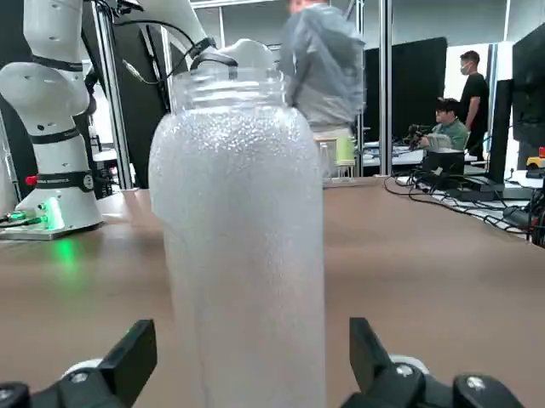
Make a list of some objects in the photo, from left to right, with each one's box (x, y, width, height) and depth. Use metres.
frosted plastic bottle: [149, 69, 177, 339], 0.137 m
black box: [422, 150, 43, 25], 1.099 m

